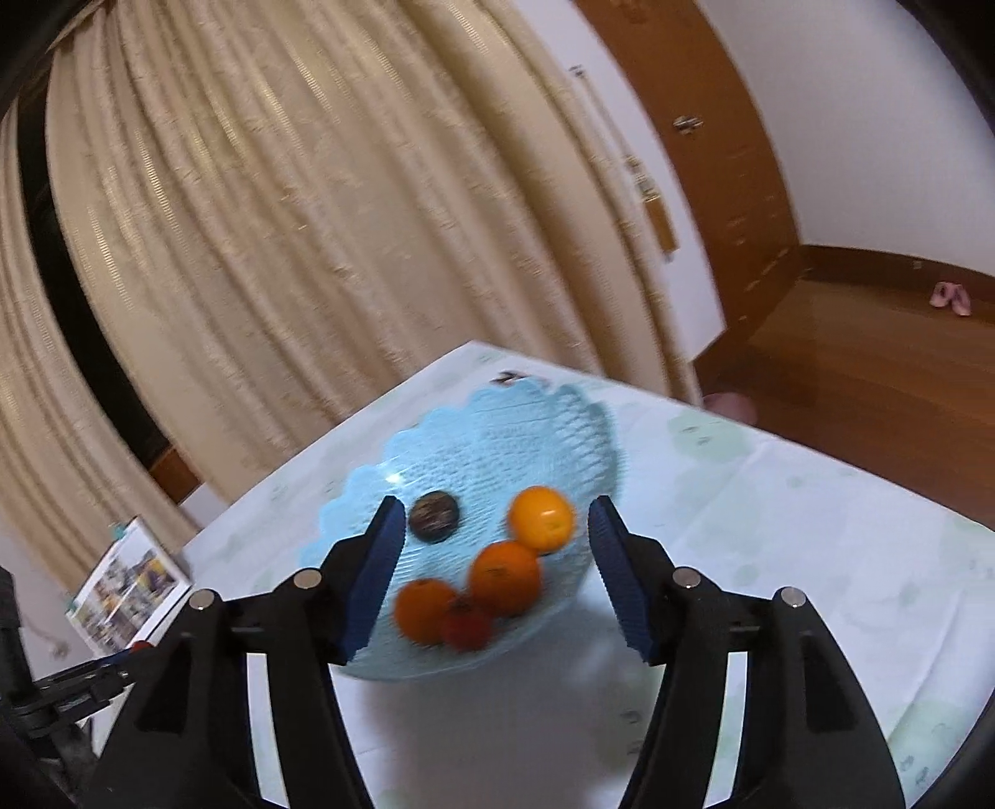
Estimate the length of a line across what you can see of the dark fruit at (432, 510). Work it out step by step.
Real span ≈ 3.6 cm
Edges: (429, 491), (439, 543)
Span in pixels = √((439 - 429)² + (543 - 491)²) = 53 px
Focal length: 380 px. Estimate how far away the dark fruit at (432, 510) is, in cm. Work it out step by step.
Distance = focal length × real span / span in pixels = 380 × 3.6 / 53 = 25.8 cm
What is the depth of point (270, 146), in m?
0.496
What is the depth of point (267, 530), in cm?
41.8
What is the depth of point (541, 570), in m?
0.177
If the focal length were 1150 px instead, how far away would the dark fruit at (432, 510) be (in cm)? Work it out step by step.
Distance = focal length × real span / span in pixels = 1150 × 3.6 / 53 = 78.1 cm
